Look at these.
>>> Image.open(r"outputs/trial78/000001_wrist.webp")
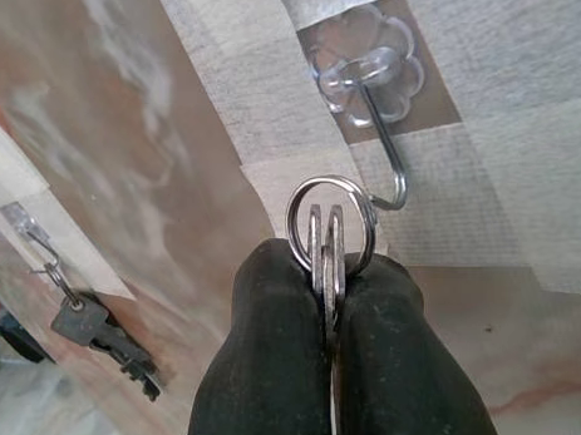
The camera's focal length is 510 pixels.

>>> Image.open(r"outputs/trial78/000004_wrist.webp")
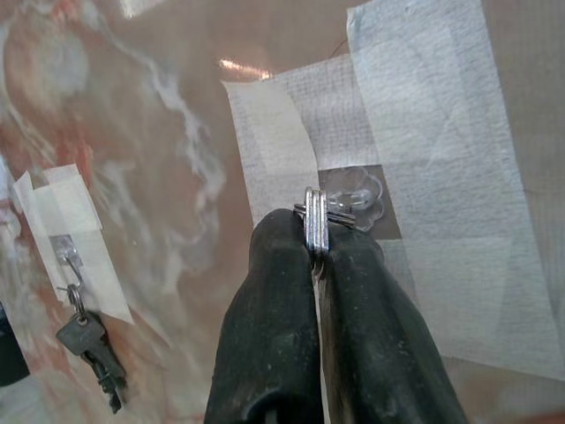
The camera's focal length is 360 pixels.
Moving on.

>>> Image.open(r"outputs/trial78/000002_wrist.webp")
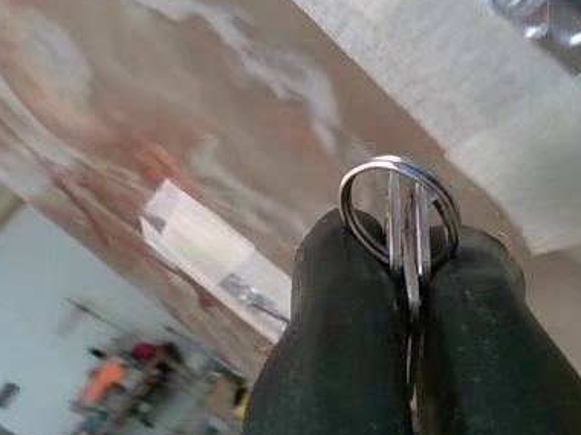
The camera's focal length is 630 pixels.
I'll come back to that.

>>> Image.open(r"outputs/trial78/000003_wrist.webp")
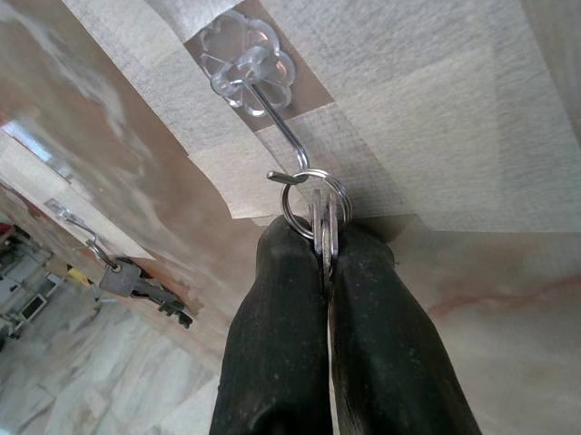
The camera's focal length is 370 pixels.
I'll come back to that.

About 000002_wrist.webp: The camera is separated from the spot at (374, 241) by 9.3 centimetres.
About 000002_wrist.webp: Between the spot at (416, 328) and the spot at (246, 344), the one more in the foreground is the spot at (416, 328).
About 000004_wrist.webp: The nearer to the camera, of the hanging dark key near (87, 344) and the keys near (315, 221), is the keys.
